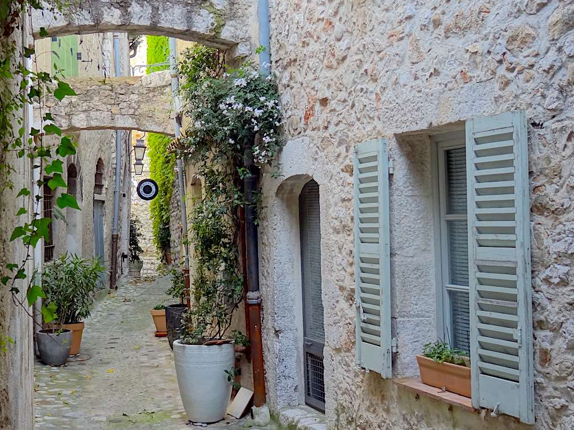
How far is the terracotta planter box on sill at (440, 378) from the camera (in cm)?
354.3
